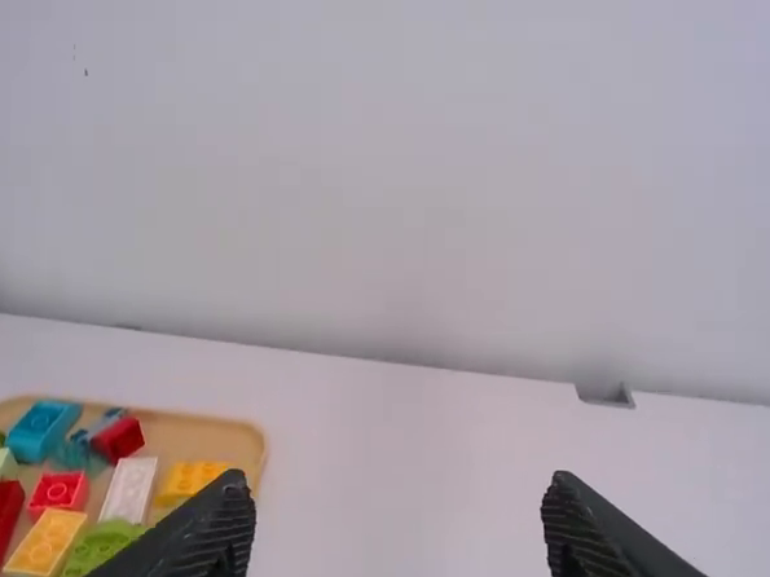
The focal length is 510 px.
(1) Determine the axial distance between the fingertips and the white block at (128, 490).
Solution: ~235 mm
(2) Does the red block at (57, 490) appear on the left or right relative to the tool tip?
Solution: left
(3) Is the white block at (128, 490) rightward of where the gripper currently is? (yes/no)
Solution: no
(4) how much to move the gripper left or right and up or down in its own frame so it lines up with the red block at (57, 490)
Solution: left by 268 mm, down by 228 mm
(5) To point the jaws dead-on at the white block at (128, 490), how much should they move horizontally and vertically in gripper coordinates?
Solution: left by 218 mm, down by 237 mm
